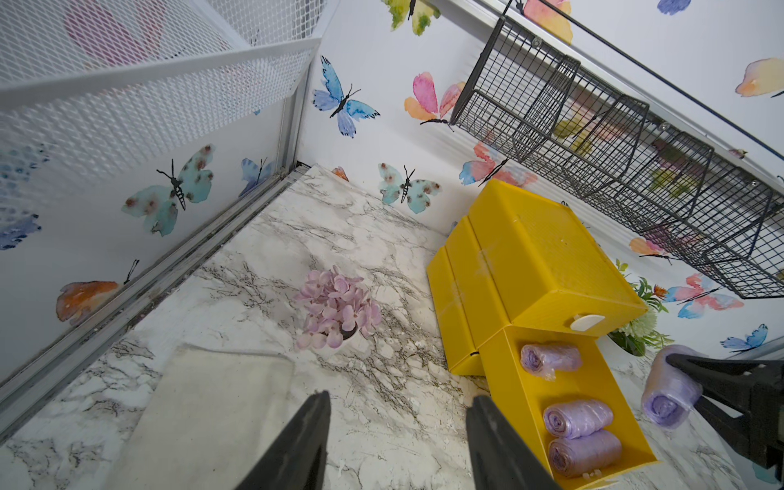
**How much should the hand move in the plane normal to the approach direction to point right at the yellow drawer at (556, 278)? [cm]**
18.2 cm right, 7.9 cm down

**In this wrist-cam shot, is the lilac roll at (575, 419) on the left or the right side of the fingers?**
right

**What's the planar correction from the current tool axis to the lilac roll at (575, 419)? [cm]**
22.4 cm right, 24.2 cm down

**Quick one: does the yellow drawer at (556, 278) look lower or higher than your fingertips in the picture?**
higher

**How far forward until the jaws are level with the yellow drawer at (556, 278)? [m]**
0.201 m

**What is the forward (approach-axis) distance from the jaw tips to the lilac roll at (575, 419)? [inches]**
6.0 in

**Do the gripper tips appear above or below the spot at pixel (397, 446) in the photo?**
above

